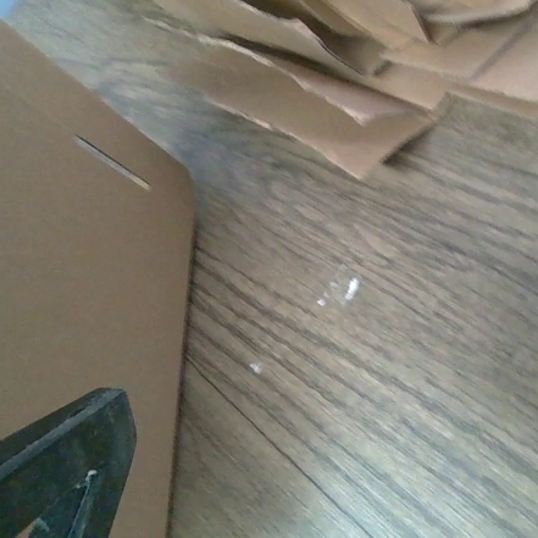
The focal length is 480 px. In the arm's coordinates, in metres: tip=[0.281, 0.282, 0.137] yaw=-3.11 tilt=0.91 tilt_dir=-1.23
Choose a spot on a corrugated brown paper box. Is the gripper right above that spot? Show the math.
Corrugated brown paper box: at (73, 211)
Spot straight below the gripper: (452, 438)
Offset right in the image ≈ -0.136 m
Offset up in the image ≈ 0.085 m
Image right, in the arm's axes = (cos(yaw), sin(yaw)) = (cos(-3.11), sin(-3.11)) = (-1.000, -0.032)
Image up, in the arm's axes = (-sin(yaw), cos(yaw)) = (0.032, -1.000)
Move = offset right × image right + offset up × image up = -0.136 × (-1.000, -0.032) + 0.085 × (0.032, -1.000) = (0.139, -0.081) m
Goal = tip + move = (0.281, 0.282) + (0.139, -0.081) = (0.420, 0.201) m
Distance to move = √(0.139² + (-0.081)²) = 0.161 m
Lined up (within 0.02 m)? 0.161 ≥ 0.02, so no
